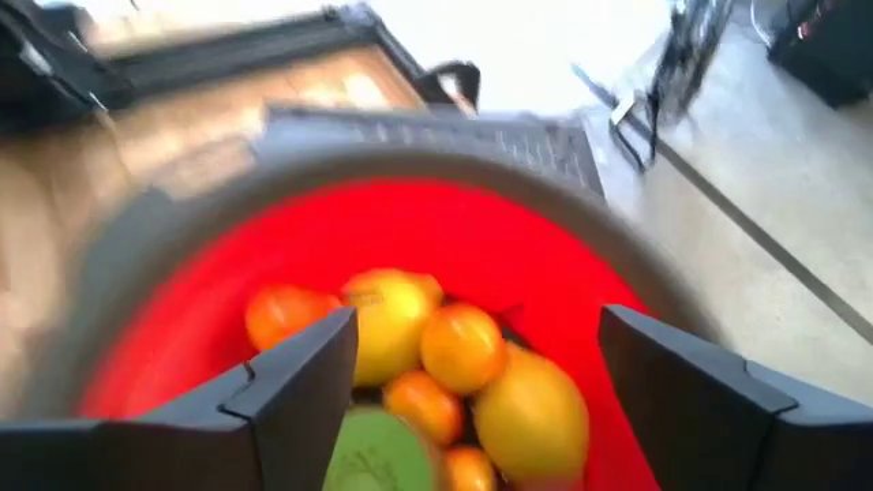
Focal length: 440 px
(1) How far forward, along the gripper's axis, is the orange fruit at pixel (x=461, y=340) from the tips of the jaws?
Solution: 1.5 in
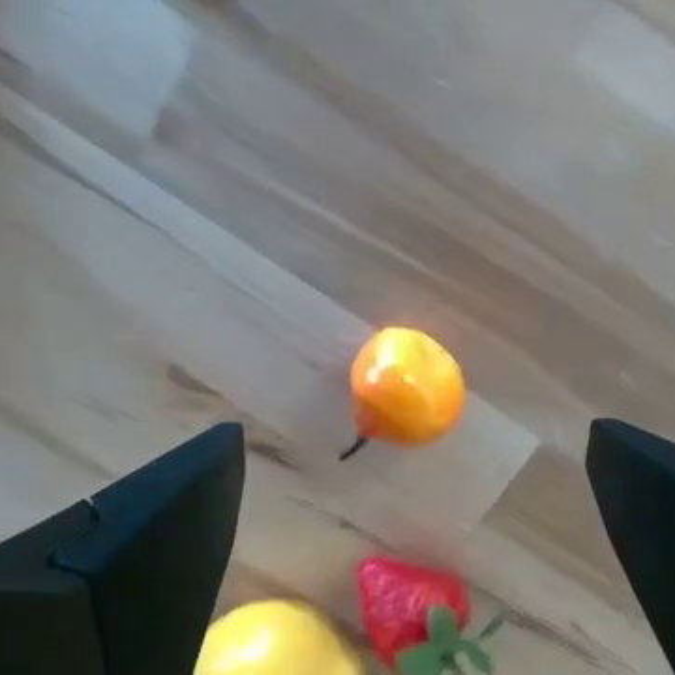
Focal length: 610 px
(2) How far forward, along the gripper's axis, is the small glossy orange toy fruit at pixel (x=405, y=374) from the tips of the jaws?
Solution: 1.8 in
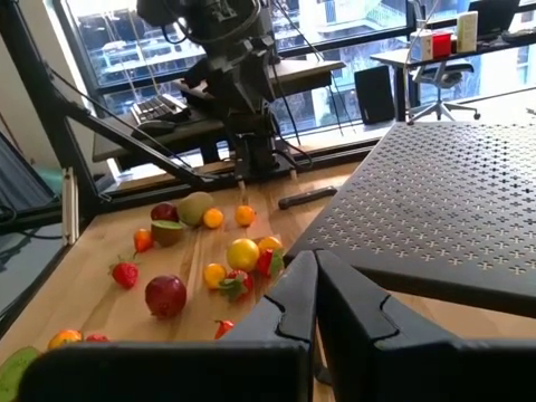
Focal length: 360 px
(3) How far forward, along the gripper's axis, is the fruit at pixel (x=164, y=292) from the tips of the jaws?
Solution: 9.8 in
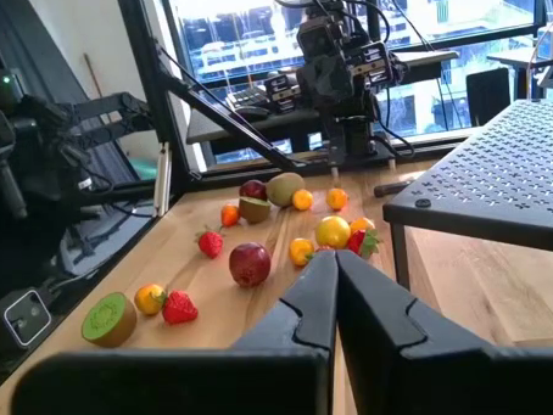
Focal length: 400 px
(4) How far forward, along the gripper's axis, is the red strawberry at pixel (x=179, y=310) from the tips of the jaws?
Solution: 9.2 in
